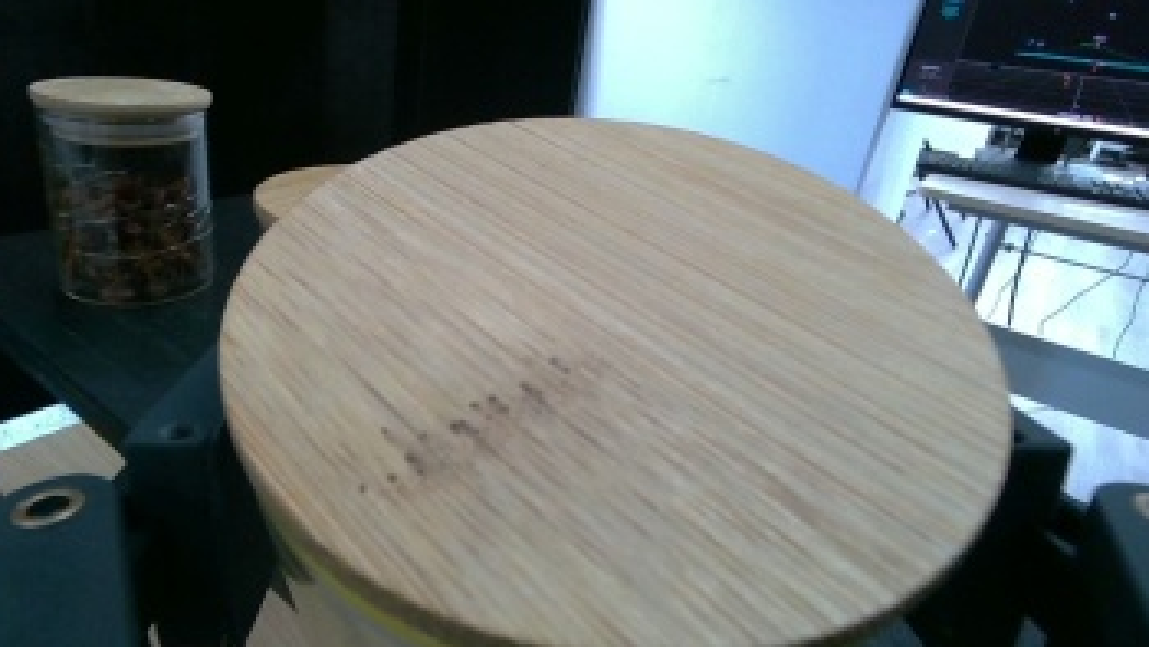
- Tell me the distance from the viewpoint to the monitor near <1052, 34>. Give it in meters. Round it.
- 1.37 meters
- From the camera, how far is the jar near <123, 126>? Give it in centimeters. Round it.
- 28 centimeters
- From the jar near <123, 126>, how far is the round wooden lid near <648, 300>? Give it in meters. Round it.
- 0.26 meters
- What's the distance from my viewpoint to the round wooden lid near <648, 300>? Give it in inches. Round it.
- 3 inches
